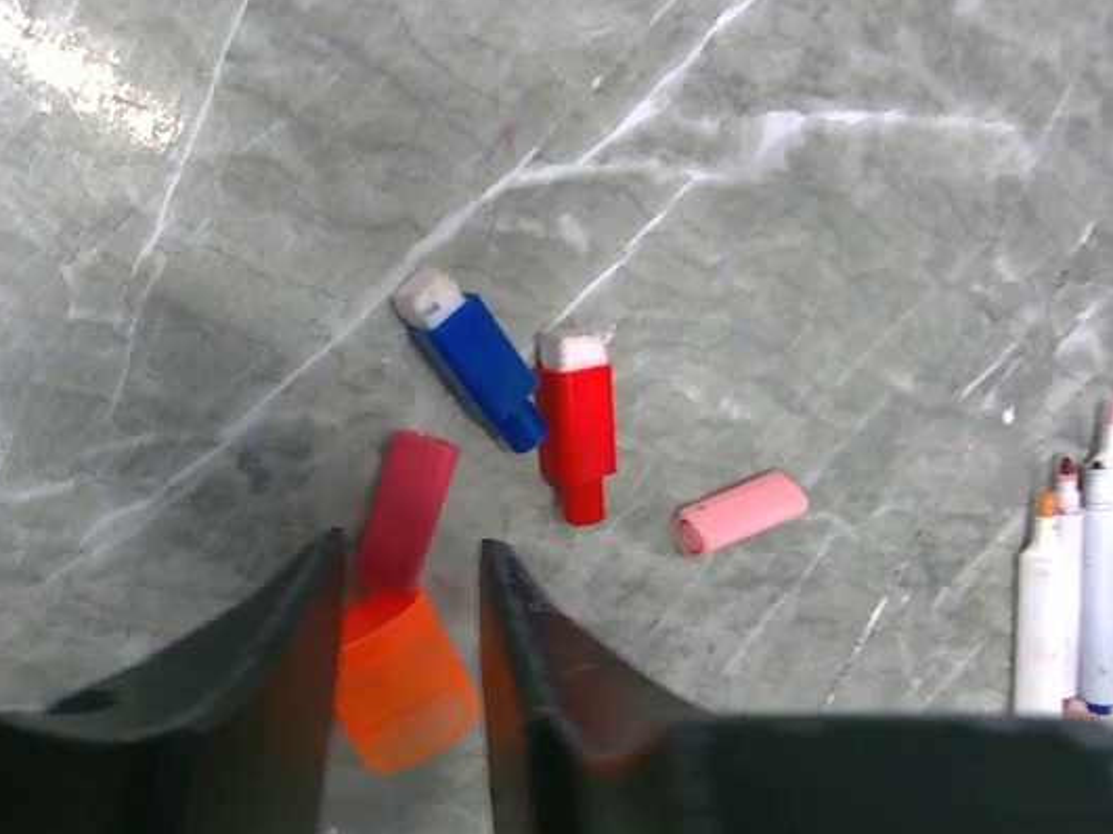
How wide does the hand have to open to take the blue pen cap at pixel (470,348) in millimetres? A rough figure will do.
14

